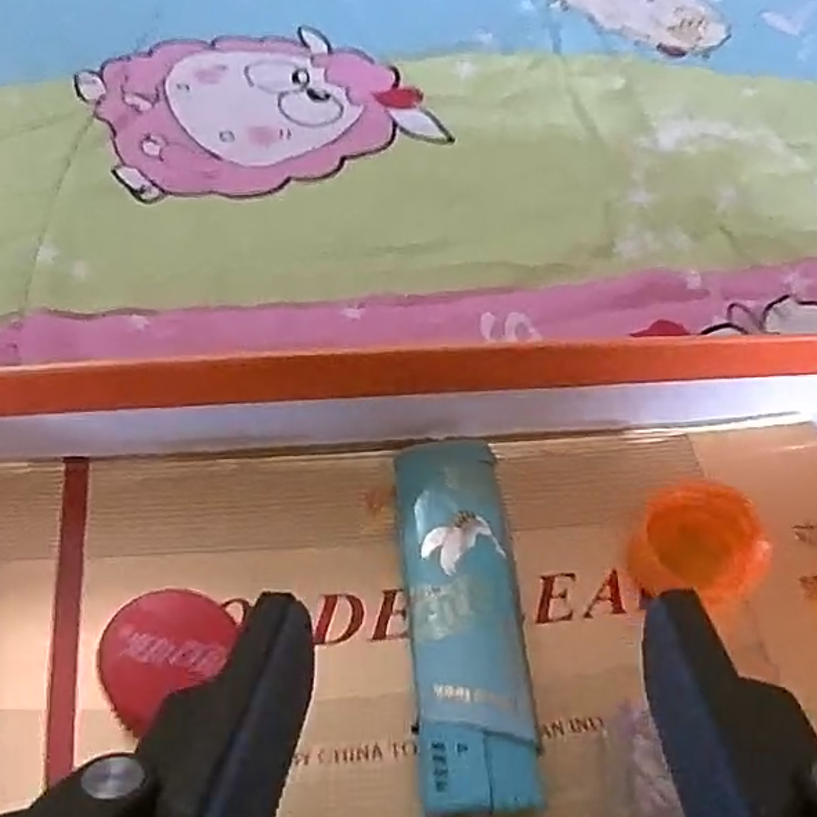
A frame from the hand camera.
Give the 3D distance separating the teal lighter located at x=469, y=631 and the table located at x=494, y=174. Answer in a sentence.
The real-world distance between the teal lighter and the table is approximately 16.2 cm.
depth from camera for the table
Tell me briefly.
The scene depth at the table is 26.9 cm.
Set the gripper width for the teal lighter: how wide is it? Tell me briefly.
Width-wise, the teal lighter comes in at 2.2 cm.
